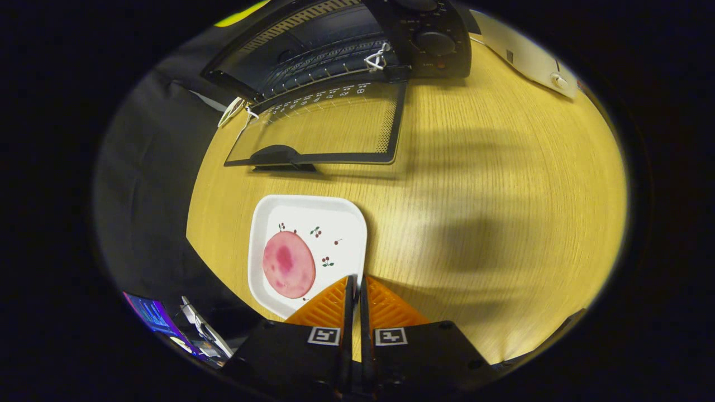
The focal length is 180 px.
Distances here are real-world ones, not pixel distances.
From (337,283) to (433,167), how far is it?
0.135 m

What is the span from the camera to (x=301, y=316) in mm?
82

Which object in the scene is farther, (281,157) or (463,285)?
(281,157)

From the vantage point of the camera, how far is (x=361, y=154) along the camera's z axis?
0.407 feet

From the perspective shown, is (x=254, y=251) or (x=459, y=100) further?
(x=254, y=251)

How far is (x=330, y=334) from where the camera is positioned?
0.061 m

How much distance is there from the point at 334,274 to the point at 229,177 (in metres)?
0.305

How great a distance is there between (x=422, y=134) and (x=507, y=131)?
90 mm

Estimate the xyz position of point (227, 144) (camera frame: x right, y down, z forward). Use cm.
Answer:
(-33.7, -18.4, 34.0)

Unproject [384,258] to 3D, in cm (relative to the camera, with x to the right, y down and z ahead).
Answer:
(1.9, 5.0, 15.3)

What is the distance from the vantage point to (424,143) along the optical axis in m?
0.151

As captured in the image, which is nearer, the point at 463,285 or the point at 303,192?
the point at 463,285

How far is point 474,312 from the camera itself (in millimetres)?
111

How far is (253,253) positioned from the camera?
0.625ft

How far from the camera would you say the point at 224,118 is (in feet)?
1.344

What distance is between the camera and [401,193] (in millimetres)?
156

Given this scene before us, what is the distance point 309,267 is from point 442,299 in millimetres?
128

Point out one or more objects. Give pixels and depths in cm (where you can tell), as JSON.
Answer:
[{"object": "black toaster oven", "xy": [357, 39]}, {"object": "white square plate", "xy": [334, 223], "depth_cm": 17.0}, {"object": "table", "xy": [503, 195], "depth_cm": 11.9}, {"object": "lit screen", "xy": [153, 315]}, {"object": "handle", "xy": [277, 156], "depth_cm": 16.2}]
